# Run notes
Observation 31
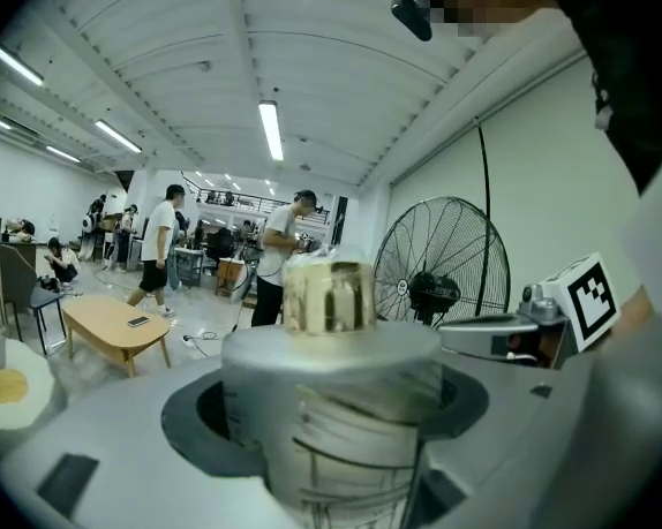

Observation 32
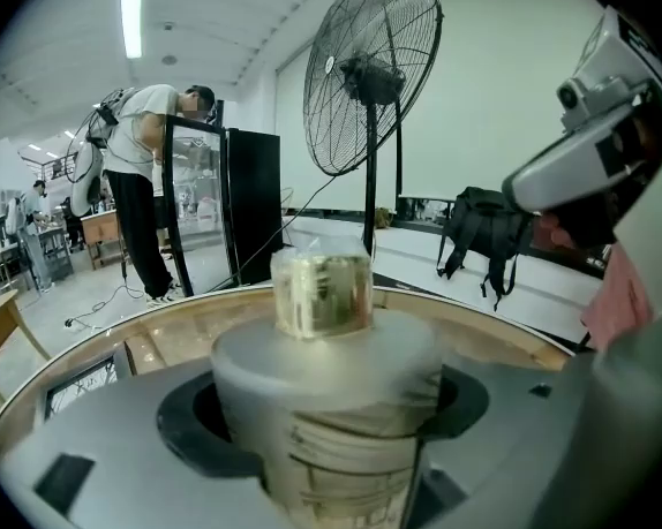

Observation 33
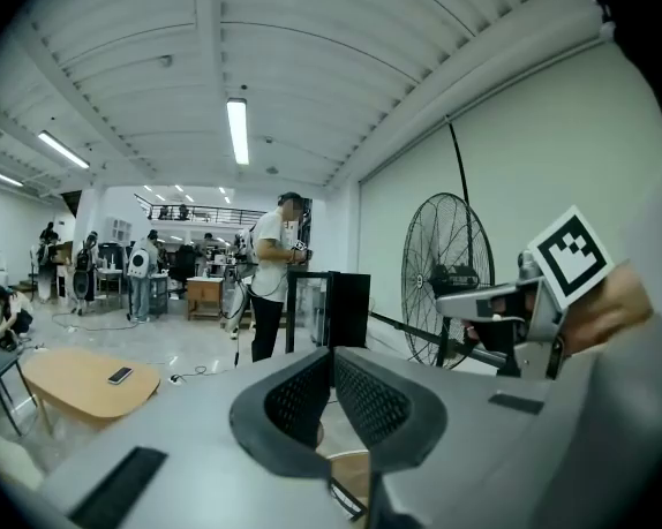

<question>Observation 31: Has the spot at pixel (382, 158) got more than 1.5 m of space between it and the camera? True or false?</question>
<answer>True.</answer>
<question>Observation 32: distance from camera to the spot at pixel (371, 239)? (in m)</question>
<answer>0.67 m.</answer>
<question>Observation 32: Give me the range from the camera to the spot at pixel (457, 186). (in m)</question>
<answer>0.92 m.</answer>
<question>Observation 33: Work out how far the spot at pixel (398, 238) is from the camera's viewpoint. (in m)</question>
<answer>2.03 m.</answer>
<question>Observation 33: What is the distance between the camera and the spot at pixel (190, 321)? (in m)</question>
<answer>2.66 m.</answer>
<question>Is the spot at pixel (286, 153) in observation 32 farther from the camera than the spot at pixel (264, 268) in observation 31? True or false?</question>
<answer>True.</answer>
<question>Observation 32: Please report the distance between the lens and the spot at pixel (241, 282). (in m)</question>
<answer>1.17 m.</answer>
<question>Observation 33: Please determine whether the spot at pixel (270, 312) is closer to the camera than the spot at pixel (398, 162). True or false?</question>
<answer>True.</answer>
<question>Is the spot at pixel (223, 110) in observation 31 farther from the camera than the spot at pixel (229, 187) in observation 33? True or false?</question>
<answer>False.</answer>
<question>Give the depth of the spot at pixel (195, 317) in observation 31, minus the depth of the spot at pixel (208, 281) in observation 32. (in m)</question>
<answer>1.14 m.</answer>
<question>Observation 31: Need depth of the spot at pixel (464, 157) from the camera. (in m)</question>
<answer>1.24 m.</answer>
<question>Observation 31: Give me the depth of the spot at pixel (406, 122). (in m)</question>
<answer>1.69 m.</answer>
